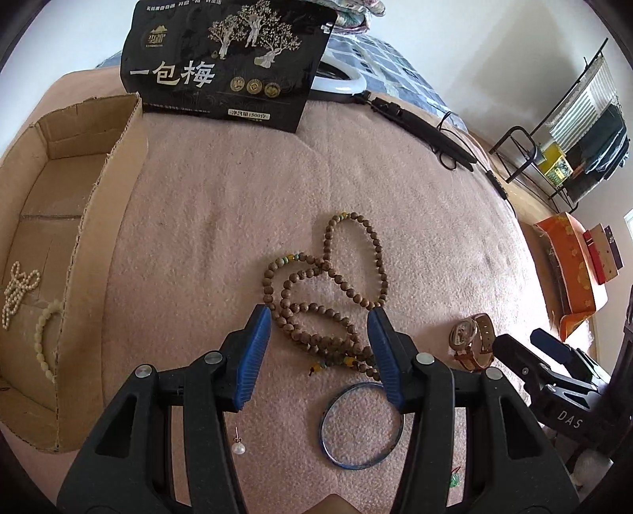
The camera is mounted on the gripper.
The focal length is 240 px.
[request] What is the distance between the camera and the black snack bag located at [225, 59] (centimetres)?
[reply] 17.9
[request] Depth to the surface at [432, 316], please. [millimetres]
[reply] 195
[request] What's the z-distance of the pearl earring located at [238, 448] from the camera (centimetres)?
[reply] 10.6
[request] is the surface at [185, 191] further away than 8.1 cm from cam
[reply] Yep.
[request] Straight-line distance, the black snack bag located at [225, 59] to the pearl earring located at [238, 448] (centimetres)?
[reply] 32.6
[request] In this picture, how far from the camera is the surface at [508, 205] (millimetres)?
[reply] 385
